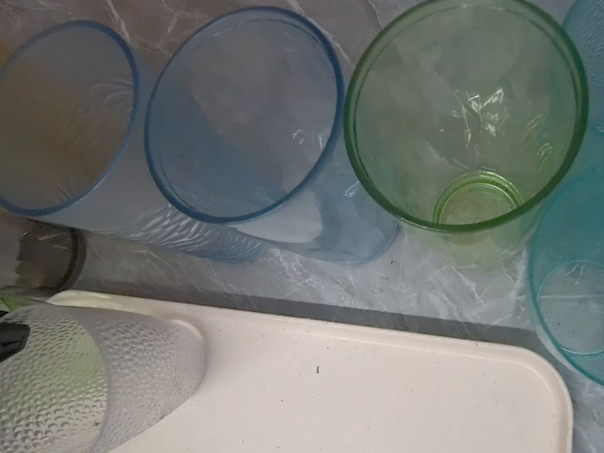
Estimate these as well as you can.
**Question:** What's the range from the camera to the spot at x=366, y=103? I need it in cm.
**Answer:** 16.5

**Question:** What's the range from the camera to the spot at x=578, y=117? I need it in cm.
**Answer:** 12.6

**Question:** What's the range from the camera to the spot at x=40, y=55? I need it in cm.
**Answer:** 24.0

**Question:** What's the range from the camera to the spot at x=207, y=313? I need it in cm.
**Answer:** 32.5

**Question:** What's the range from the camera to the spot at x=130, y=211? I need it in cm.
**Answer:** 22.2

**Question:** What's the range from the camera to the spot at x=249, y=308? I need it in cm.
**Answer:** 32.1

